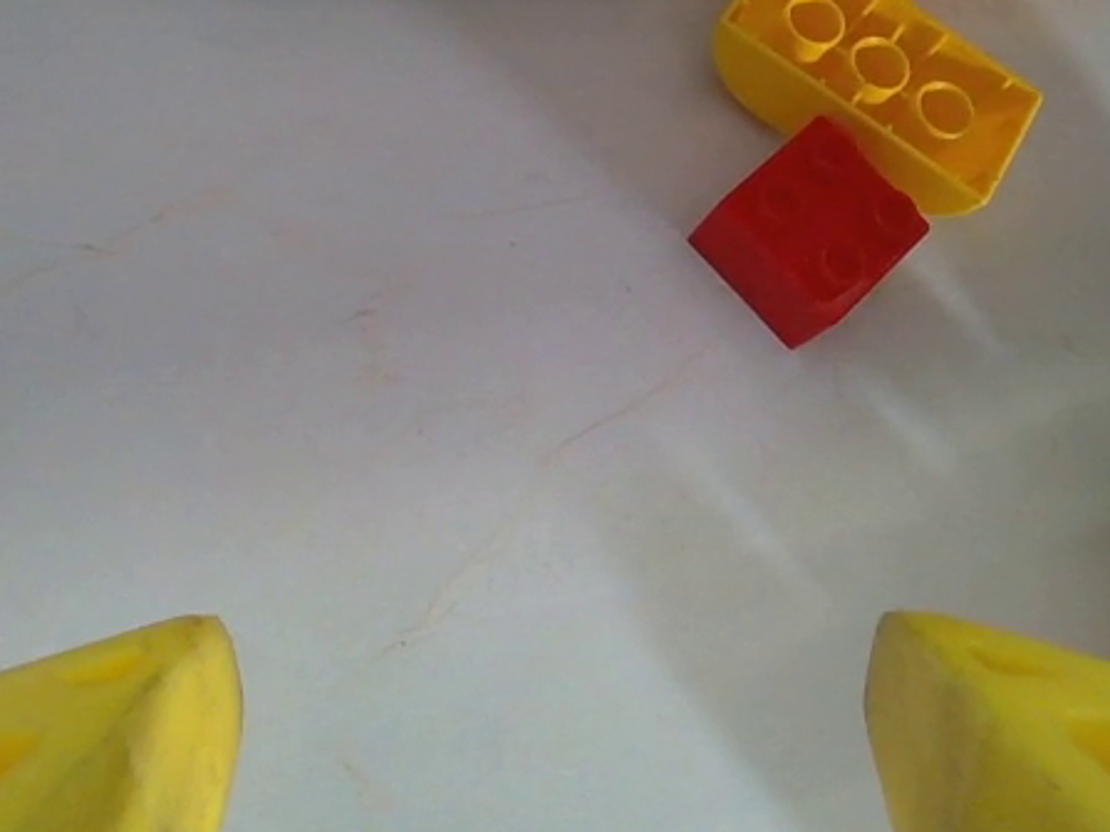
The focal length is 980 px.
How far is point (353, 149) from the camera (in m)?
0.195
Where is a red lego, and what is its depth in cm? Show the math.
Pixel: (808, 231)
Edges: (744, 298), (873, 169)
Size in pixels = √((873 - 744)² + (298 - 169)²) = 182 px
Real size ≈ 3.5 cm
Depth = focal length × real size / size in pixels = 980 × 3.5 / 182 = 18.8 cm
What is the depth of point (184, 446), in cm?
17.2
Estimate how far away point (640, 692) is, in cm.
17.2
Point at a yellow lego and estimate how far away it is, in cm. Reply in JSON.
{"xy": [878, 82], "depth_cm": 19.7}
